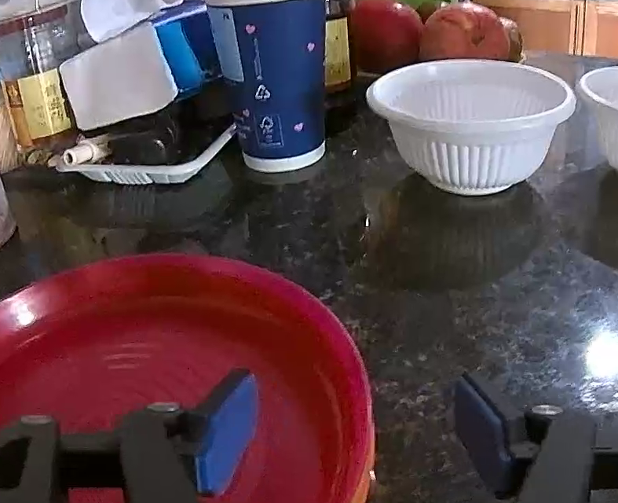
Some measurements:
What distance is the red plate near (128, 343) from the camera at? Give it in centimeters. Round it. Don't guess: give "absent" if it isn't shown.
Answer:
25cm.
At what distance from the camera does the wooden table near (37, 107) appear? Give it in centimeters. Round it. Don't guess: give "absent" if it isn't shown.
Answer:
absent
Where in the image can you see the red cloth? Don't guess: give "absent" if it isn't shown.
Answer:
absent
